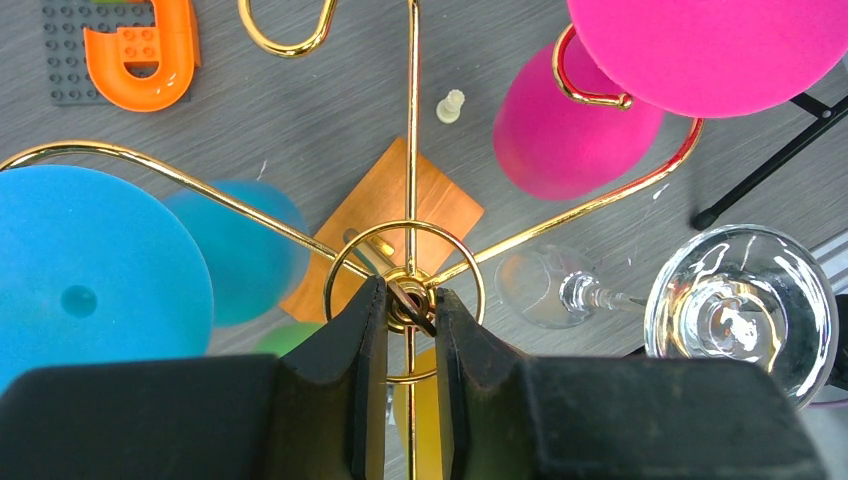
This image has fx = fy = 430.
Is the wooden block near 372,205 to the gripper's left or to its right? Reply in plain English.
The side of the gripper that the wooden block near 372,205 is on is the left.
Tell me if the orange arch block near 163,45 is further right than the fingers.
no
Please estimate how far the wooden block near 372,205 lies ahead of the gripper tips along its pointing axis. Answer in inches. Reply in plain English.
Along the tool axis, the wooden block near 372,205 sits beyond the tool tip by 9.2 inches.
